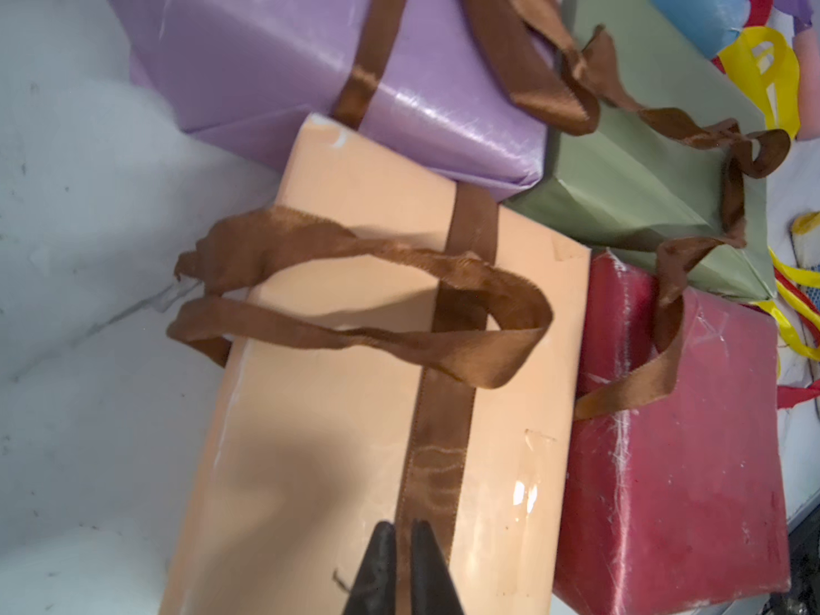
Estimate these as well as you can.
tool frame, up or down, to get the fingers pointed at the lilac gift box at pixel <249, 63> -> up
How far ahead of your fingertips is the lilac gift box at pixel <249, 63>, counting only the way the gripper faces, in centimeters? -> about 7.0 centimeters
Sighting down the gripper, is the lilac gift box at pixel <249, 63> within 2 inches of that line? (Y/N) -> N
